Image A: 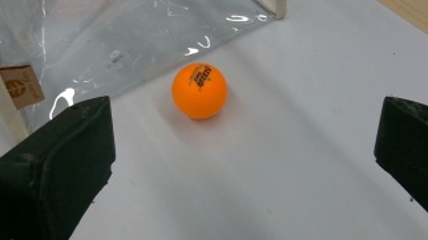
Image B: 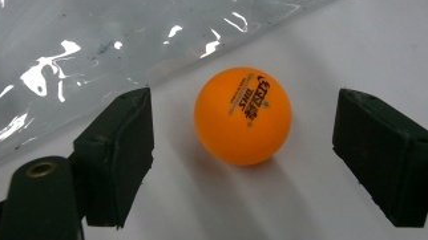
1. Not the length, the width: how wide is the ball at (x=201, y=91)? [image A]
Around 39 millimetres
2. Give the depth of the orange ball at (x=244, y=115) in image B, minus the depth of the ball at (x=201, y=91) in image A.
-89 millimetres
